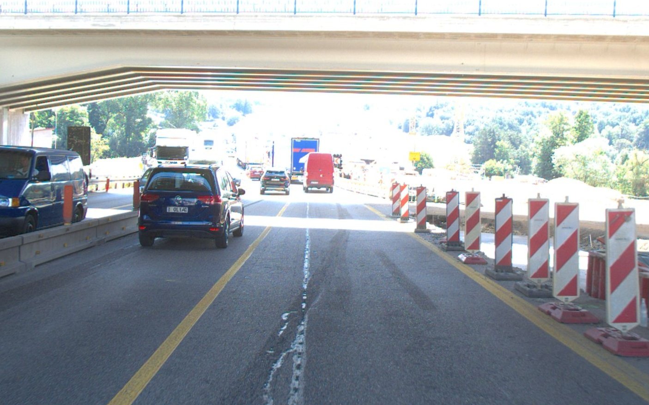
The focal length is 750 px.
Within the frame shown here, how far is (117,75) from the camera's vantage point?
1377 inches

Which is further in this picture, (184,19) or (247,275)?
(184,19)

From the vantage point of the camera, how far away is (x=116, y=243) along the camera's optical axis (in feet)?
51.6

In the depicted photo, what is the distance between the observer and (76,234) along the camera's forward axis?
13.9m

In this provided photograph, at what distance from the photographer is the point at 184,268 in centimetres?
1209

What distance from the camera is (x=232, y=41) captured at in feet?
104

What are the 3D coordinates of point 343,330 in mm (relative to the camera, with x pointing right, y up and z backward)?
(189, -1221, -7509)

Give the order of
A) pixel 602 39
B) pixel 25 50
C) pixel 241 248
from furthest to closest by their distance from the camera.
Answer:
pixel 25 50 → pixel 602 39 → pixel 241 248

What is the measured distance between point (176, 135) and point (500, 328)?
45.1 m

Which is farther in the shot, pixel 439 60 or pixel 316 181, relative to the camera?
pixel 316 181

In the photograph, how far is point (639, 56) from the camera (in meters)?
28.1

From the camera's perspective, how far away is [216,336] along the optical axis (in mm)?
7110

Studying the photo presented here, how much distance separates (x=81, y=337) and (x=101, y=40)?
2820 cm

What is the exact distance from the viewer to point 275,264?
1288 centimetres

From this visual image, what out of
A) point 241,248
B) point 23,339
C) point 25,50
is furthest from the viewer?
point 25,50

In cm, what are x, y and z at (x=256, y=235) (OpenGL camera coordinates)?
(-166, -77, -1828)

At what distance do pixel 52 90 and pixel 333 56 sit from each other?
16.0 metres

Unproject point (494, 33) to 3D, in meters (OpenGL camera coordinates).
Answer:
(6.38, 6.04, -27.70)

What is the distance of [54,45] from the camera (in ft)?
110

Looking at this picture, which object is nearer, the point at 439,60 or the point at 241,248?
the point at 241,248

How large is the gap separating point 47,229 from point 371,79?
2350 cm

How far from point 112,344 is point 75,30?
27502 mm

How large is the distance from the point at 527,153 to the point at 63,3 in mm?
28294
